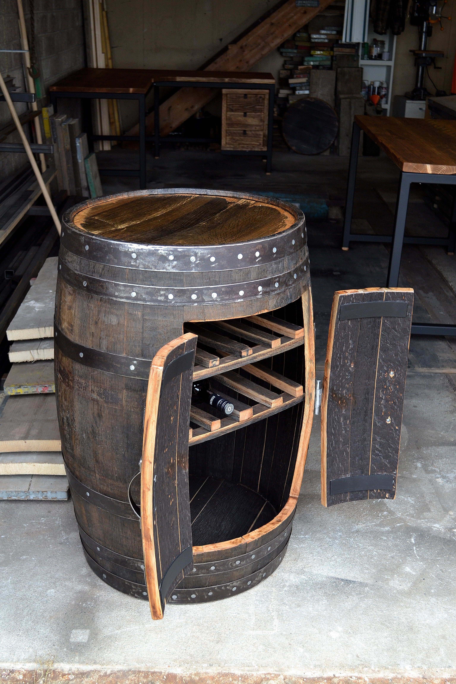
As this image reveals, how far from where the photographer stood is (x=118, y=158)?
298 inches

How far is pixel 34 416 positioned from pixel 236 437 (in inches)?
31.5

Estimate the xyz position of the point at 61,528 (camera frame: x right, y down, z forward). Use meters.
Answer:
(-0.58, 0.65, 2.27)

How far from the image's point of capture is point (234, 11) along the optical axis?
8375 millimetres

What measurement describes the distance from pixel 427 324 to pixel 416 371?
313 millimetres

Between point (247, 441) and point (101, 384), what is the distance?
0.91 meters

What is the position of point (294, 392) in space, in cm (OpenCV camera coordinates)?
(20, 15, 197)

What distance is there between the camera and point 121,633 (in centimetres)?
186

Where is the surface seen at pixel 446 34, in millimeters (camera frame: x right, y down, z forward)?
(2945, -4148, 8727)

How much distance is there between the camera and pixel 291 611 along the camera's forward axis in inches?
77.2

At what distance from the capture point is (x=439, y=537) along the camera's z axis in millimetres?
2271

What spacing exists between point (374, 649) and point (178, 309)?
43.8 inches

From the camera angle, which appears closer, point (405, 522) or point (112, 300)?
point (112, 300)

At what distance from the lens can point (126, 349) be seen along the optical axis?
1.68 metres

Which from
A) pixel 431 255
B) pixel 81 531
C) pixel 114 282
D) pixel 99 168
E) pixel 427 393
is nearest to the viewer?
pixel 114 282

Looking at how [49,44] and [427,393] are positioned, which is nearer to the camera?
[427,393]

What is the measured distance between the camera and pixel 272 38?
789 cm

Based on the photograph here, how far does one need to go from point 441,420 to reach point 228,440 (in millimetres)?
1070

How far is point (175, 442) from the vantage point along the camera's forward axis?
1631 millimetres

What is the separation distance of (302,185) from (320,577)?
4.88m

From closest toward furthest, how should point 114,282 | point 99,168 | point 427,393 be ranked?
point 114,282 < point 427,393 < point 99,168

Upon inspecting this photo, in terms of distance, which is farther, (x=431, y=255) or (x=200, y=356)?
(x=431, y=255)

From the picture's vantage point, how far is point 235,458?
254cm
